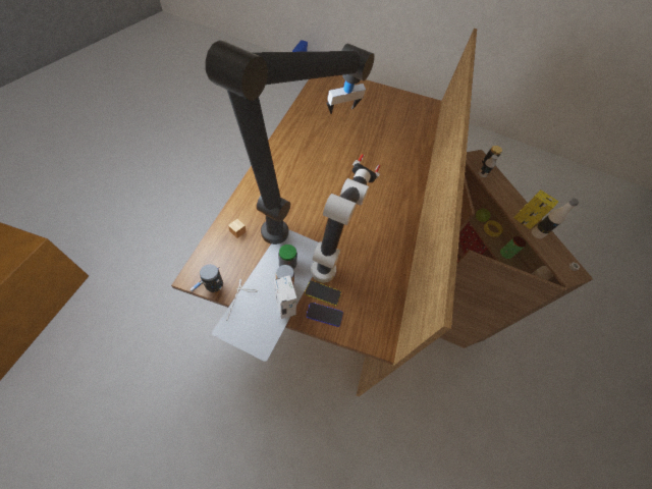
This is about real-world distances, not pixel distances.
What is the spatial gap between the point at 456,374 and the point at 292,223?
1.42 meters

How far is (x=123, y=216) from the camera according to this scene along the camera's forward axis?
7.713ft

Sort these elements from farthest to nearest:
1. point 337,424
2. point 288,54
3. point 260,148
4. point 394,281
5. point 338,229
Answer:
point 337,424 > point 394,281 > point 338,229 > point 260,148 > point 288,54

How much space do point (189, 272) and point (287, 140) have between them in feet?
3.15

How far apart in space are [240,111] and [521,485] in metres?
2.25

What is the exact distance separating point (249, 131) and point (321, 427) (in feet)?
5.22

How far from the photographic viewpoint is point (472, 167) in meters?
1.69

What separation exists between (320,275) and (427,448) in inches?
47.98

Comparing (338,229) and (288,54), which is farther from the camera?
(338,229)

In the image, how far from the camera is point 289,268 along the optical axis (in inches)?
49.58

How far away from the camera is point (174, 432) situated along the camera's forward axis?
1.66 metres

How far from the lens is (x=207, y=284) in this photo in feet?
4.02

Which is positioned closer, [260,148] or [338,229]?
[260,148]

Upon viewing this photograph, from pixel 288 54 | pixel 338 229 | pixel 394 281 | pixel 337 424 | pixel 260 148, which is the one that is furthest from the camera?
pixel 337 424

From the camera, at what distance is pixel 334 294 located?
1331mm

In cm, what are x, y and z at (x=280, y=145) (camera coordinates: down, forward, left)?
(-57.2, 181.7, 26.1)

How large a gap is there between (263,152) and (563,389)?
7.615ft

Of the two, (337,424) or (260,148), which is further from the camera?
(337,424)

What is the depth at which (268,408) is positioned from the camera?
1.77 m

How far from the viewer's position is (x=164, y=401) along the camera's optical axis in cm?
172.9

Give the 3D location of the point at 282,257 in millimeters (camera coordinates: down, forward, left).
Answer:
(52, 1292, 177)

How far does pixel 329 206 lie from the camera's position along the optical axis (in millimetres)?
1069

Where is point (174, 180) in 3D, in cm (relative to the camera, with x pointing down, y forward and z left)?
(-52.2, 259.1, 124.1)
